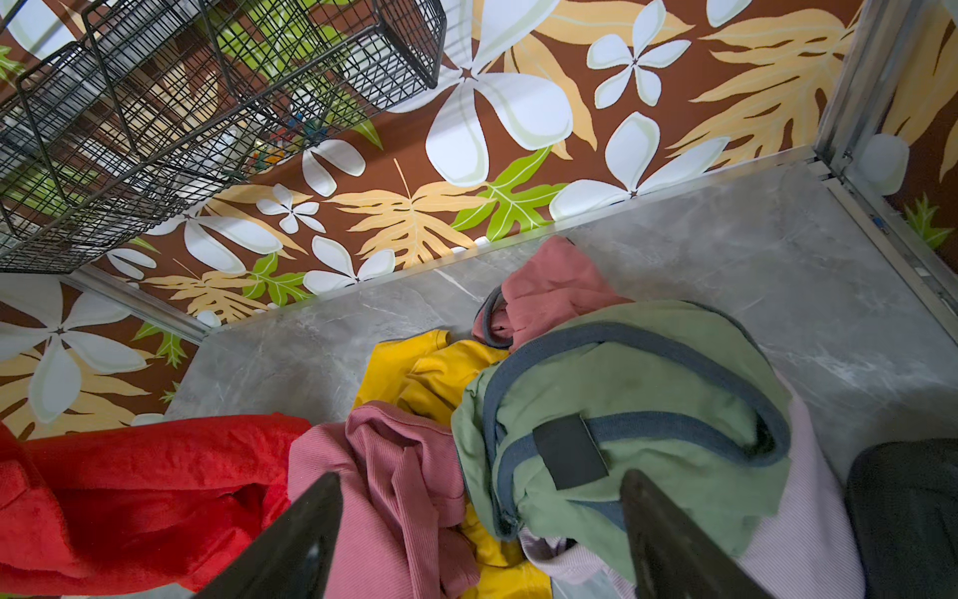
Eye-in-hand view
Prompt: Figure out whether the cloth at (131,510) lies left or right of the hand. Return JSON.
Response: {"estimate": "left"}

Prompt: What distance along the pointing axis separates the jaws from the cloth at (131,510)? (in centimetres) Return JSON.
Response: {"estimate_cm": 14}

